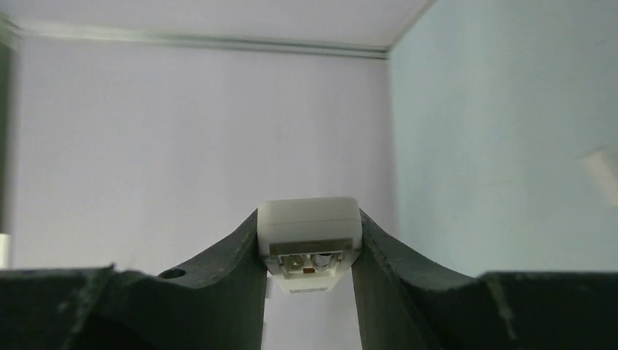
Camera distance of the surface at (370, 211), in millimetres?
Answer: The depth is 886 millimetres.
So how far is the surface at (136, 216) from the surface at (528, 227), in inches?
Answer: My estimate is 31.9 inches.
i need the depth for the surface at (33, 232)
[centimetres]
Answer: 72.3 centimetres from the camera.
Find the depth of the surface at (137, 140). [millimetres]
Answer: I'd estimate 789 millimetres.
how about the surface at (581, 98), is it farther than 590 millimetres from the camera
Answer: No
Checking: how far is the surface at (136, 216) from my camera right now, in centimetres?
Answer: Maybe 76.9 centimetres.
